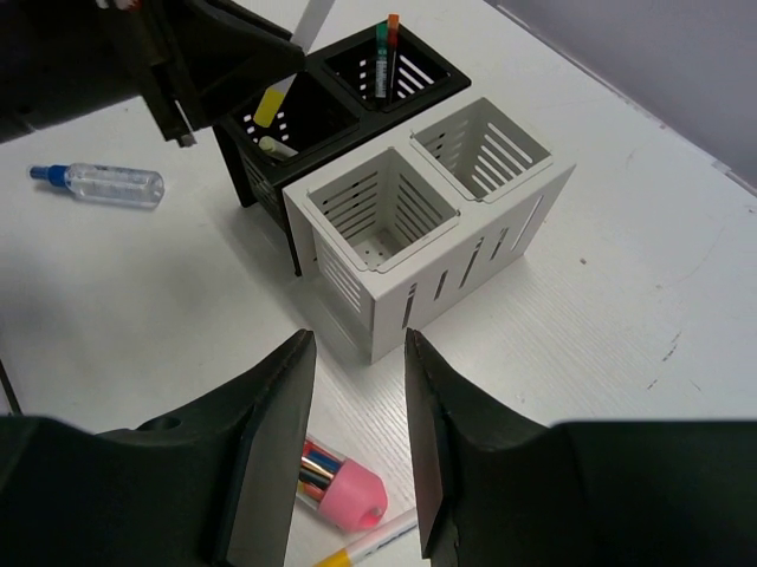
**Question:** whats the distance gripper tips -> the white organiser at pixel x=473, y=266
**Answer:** 23.7 cm from the fingertips.

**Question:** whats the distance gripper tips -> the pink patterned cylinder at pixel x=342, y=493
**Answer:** 20.3 cm from the fingertips.

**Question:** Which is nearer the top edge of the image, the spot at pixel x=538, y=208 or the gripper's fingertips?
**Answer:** The spot at pixel x=538, y=208 is closer to the top edge than the gripper's fingertips.

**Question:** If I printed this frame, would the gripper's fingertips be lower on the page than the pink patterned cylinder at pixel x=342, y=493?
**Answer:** No.

